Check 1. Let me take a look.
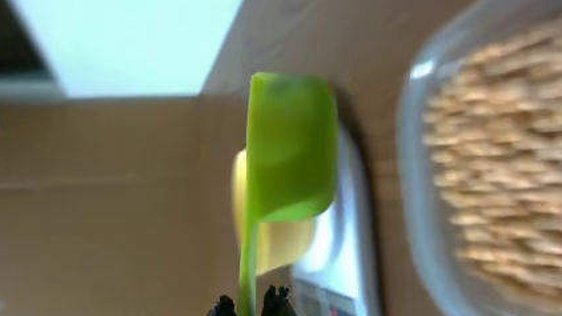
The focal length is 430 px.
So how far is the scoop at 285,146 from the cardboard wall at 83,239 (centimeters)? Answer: I'd say 109.0 cm.
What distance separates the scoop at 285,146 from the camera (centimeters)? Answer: Estimated at 11.4 cm.
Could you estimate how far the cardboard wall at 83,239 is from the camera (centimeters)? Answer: Close to 105.4 cm.
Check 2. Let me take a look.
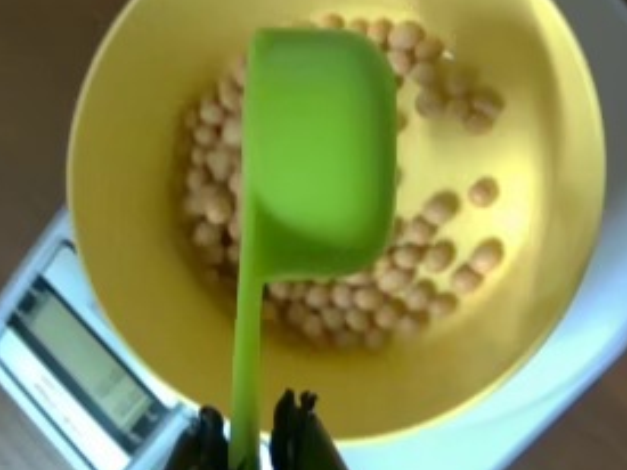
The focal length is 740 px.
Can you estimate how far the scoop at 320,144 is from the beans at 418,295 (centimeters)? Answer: Roughly 8.7 cm.
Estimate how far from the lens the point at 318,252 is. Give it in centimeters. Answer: Somewhere near 11.3 cm.
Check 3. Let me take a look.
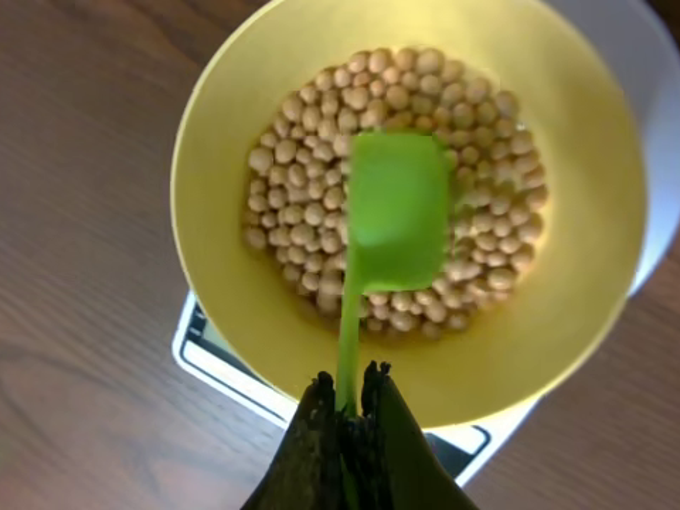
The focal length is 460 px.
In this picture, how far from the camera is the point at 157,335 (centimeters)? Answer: The camera is 24.5 cm from the point at 157,335.
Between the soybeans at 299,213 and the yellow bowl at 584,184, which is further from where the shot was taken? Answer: The more distant is the soybeans.
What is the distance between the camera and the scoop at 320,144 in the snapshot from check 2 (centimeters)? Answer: Its depth is about 11.2 cm.
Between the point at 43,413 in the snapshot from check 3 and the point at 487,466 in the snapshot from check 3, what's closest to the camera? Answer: The point at 487,466 in the snapshot from check 3 is the nearer one.
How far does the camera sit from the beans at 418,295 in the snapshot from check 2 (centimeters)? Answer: 19.0 cm.
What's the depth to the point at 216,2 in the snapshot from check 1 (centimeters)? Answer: Roughly 71.7 cm from the viewpoint.
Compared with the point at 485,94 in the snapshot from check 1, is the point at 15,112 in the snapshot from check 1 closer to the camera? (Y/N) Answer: N.
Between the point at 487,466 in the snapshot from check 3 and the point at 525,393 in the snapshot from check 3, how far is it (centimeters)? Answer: That's roughly 12.1 cm.
